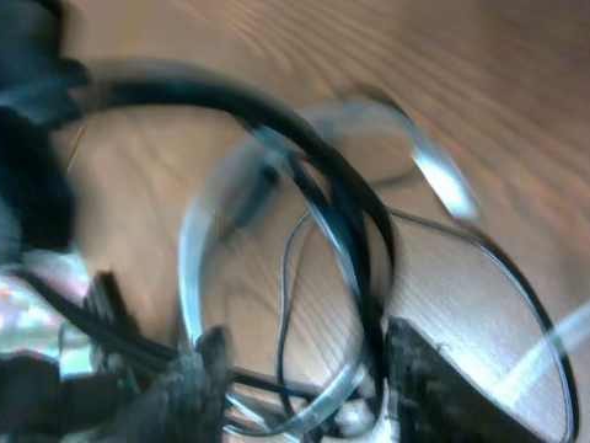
**Determine whether the surface at (352, 31) is positioned farther from the camera than the surface at (143, 38). Reply YES or NO.**
NO

**What's the z-distance of the surface at (557, 101) from the camera?**
about 23.3 cm

**Distance of the surface at (531, 217) from the lens?**
about 23.2 cm

**Relative to the camera, is the surface at (236, 190) nearer than the surface at (457, 236)? Reply YES or NO.**
NO

**I need the actual distance from the surface at (441, 99) to the surface at (143, 38), not the on-screen one.**
about 61.0 cm

**Need depth of the surface at (441, 99) from the camera.**
about 28.6 cm

